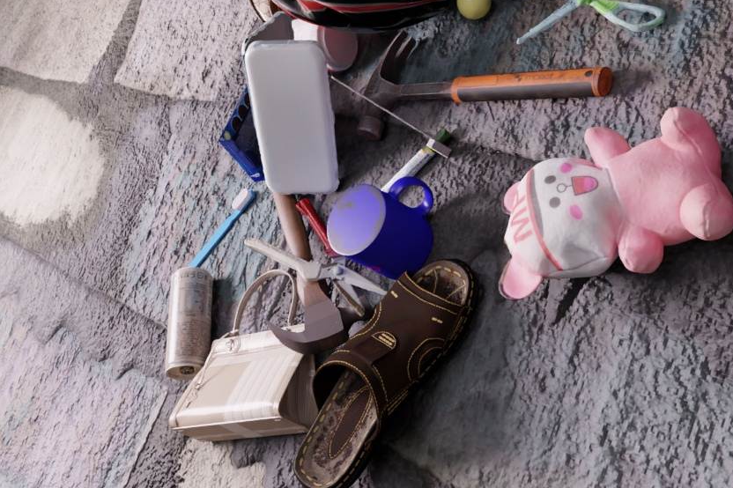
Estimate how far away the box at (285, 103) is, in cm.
98.1
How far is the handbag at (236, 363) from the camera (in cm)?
94.4
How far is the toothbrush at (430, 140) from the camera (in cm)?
85.0
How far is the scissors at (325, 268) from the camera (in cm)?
91.2
